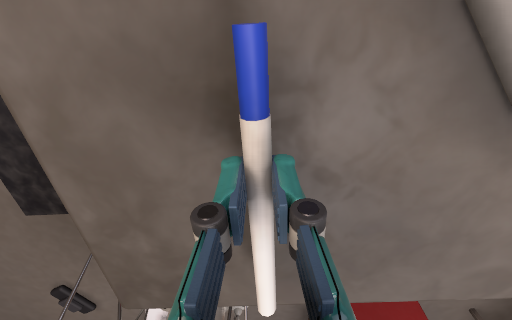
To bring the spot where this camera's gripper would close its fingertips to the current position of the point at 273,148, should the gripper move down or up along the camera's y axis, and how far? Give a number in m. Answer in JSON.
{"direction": "up", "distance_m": 0.023}

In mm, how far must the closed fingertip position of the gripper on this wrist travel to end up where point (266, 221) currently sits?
27

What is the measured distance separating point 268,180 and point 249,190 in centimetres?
1.3

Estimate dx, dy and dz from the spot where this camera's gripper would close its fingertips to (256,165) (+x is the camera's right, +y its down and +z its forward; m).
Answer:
(-0.001, -0.012, -0.006)

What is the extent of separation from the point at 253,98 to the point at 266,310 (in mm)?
172

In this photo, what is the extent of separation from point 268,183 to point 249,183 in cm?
1.1

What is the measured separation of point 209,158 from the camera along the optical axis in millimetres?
184

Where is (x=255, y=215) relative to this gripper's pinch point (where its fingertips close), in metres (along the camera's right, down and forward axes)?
(-0.002, 0.018, 0.013)

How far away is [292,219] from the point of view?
3.89 inches

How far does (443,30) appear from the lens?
14.1cm

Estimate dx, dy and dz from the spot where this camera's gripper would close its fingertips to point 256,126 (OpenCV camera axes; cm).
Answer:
(-0.1, -3.1, -1.7)

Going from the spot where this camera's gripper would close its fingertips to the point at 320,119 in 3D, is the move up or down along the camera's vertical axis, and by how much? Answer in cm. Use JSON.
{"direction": "up", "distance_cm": 4.2}

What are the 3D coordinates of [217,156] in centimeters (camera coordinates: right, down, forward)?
(-2.8, -0.3, 18.3)

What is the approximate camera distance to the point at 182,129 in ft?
0.56

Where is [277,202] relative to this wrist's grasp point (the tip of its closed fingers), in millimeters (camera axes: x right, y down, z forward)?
(8, 3, -27)

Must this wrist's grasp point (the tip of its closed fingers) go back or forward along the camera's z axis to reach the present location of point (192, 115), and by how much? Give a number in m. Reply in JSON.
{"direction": "forward", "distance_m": 0.032}

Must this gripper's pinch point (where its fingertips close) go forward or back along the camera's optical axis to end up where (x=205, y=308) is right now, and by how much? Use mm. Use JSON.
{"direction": "back", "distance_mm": 59}

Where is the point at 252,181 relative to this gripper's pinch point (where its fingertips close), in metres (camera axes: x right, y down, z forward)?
(-0.003, -0.003, 0.000)

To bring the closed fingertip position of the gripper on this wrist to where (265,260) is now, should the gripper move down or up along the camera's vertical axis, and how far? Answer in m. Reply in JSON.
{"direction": "down", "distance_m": 0.053}

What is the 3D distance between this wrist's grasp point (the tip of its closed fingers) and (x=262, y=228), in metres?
0.03
